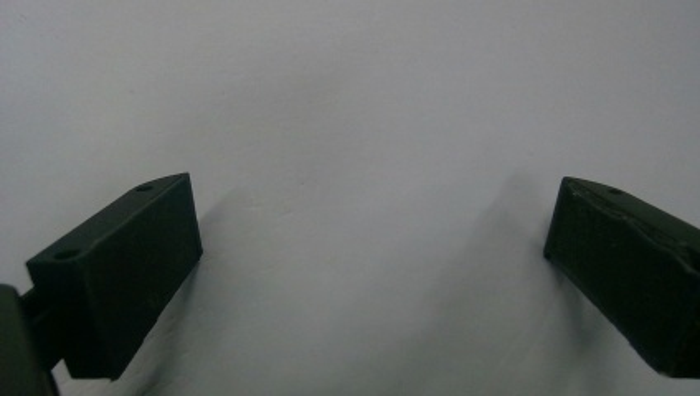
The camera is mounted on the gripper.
Which one is closer up, the point at (540, 258) or the point at (560, 38)?
=> That's the point at (540, 258).
Range to the point at (58, 103)?
=> Roughly 4.4 in.
depth check: the point at (667, 152) vs the point at (652, 278), which is farther
=> The point at (667, 152), I'd say.
I need the actual distance from the point at (652, 278) to the point at (540, 258), not the on-screen one.
=> Roughly 1.4 in in a straight line.
What's the camera depth reading for the point at (421, 373)?
=> About 3.3 in.
distance from camera to the point at (529, 258)?
=> The camera is 3.8 in from the point at (529, 258).
How far from the point at (667, 152) is the point at (560, 38)?
=> Just about 2.1 in.
